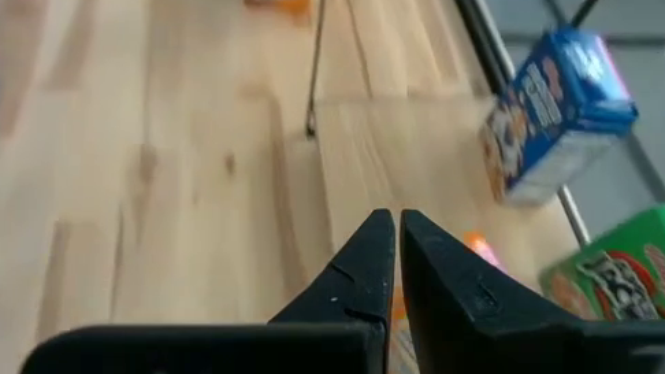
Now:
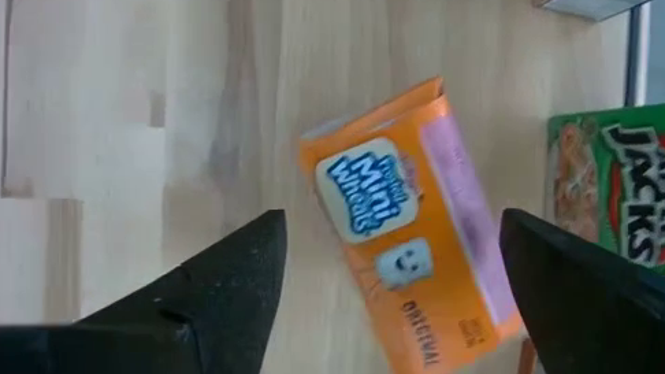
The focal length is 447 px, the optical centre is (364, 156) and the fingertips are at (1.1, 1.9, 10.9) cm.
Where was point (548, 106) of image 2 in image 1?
[533, 267]
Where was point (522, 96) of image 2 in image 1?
[516, 265]
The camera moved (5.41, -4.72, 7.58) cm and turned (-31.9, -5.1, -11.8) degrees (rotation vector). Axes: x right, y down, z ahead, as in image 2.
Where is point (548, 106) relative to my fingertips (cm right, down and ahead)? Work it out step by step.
Same point in image 1: (533, 267)
Lens distortion: small
With the camera's turn undone = (533, 267) rotated by (31.9, 5.1, 11.8) degrees = (579, 51)
Disparity in y = 51 - 106 = -55 px
Pixels from centre = 51 - 156 = -105 px
Depth = (focal length * move down - pixels from centre * move ahead) / disparity = (447 * (-4.72) - (-105) * 7.58) / (-55) = (-2109.84 - (-795.9)) / (-55) = -1313.94 / (-55) = 23.9 cm
Right of the camera = (x - centre x) * depth / focal length = (548 - 364) * 23.9 / 447 = 9.8 cm
Down from the camera = (y - centre y) * depth / focal length = (106 - 156) * 23.9 / 447 = -2.7 cm
From the fingertips = (right, down, depth) - fingertips = (9.8, -2.7, 23.9) - (1.1, 1.9, 10.9) = (8.7, -4.6, 13.0) cm
Between the fingers? no
